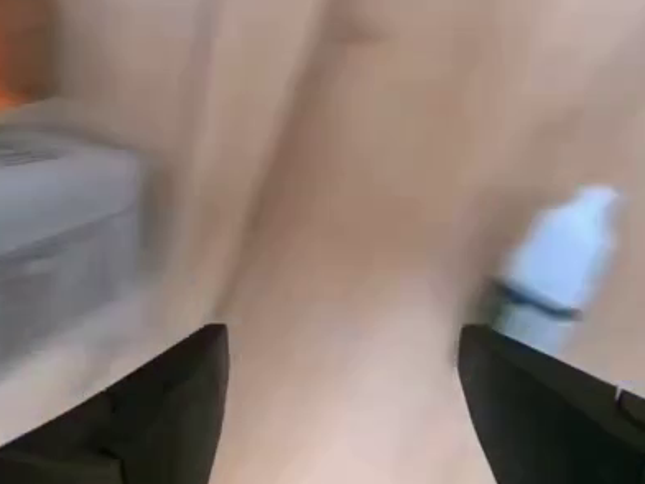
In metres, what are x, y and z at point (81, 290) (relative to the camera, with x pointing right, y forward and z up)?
(-0.059, 0.128, -0.012)

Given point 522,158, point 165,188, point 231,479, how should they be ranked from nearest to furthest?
point 522,158 → point 165,188 → point 231,479

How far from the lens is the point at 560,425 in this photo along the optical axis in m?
0.073

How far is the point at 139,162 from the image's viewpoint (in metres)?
0.146

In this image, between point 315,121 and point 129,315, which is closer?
point 315,121

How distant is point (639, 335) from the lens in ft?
0.434

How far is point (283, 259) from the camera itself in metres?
0.147

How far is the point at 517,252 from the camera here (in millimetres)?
133

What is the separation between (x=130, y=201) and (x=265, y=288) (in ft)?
0.145

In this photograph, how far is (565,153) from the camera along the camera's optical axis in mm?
125

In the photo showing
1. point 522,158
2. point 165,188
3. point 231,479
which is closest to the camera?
point 522,158

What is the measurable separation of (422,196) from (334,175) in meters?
0.023

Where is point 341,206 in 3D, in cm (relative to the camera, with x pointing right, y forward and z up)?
(0.5, 13.9, 0.9)

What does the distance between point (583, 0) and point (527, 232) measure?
0.051 metres

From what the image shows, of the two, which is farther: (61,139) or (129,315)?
(129,315)

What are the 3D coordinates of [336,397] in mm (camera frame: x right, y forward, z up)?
(4, 155, -46)

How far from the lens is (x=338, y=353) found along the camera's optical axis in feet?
0.496

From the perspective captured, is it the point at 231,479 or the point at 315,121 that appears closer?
the point at 315,121

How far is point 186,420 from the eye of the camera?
0.078m

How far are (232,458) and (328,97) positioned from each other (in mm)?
116

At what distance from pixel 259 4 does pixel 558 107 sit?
0.074 meters

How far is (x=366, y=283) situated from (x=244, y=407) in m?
0.057

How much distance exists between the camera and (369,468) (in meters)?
0.159
